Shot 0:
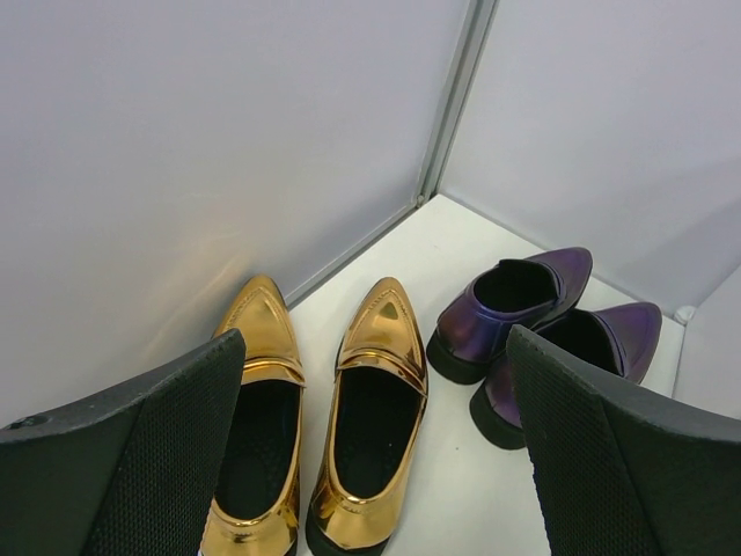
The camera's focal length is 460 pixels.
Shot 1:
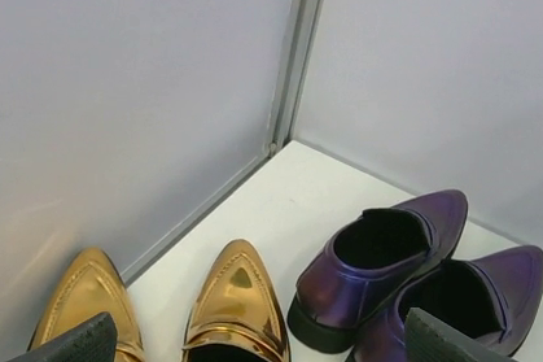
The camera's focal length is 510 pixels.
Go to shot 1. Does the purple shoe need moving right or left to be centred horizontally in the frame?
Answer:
Left
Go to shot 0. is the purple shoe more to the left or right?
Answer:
Right
